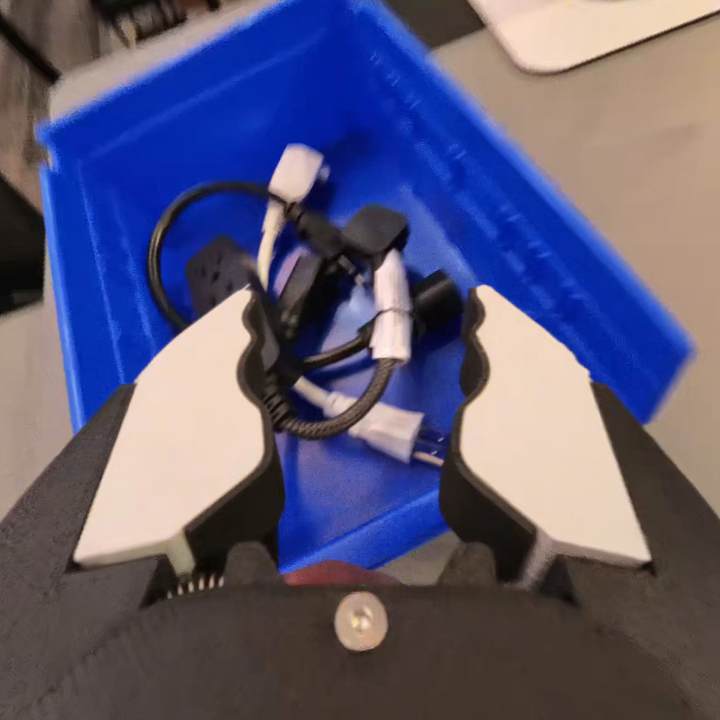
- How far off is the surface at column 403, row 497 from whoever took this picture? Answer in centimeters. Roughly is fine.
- 24 cm.
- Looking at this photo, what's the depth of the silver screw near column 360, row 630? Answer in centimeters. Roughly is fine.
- 5 cm.
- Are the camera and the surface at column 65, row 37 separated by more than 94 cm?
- Yes.
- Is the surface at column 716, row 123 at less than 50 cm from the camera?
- Yes.
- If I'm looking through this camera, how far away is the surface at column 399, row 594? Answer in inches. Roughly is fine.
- 2 in.
